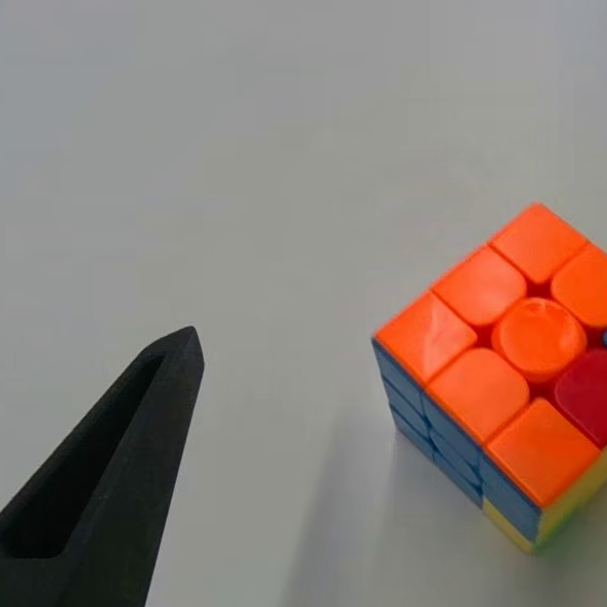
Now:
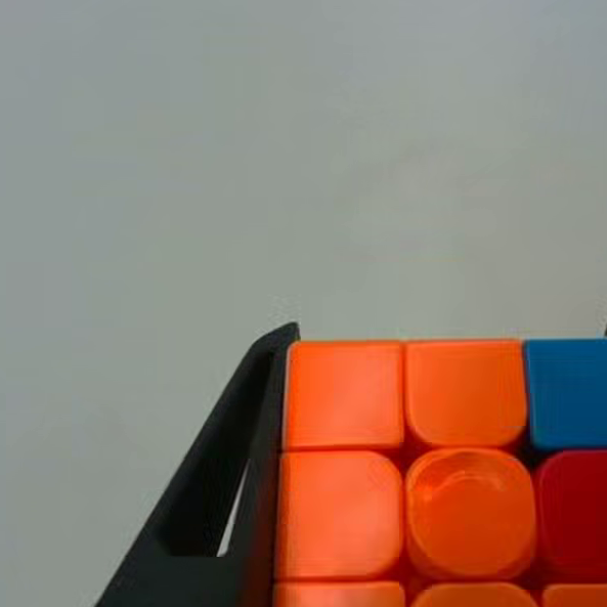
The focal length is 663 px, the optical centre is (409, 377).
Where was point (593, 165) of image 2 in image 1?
out of view
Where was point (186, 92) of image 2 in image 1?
[306, 134]
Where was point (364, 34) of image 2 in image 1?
[451, 87]
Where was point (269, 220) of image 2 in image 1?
[371, 238]
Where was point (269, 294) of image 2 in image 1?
[371, 297]
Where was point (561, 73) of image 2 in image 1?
out of view
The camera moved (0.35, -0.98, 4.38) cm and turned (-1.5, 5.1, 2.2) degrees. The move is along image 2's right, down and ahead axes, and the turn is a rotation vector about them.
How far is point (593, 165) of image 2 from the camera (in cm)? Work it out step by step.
In image 1: out of view, so can't triangulate
Estimated depth ~ 18.9 cm
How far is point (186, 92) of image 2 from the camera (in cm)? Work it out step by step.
In image 1: (306, 134)
Lens distortion: small
Without the rotation = (306, 134) rotated by (1.5, -5.1, -2.2) degrees = (233, 115)
Parallax in x = 233 - 186 = 47 px
Pixels from centre = 233 - 409 = -176 px
Depth = (focal length * move right - pixels from centre * move ahead) / parallax = (663 * 0.35 - (-176) * 4.38) / 47 = (232.05 - (-770.88)) / 47 = 1002.93 / 47 = 21.3 cm
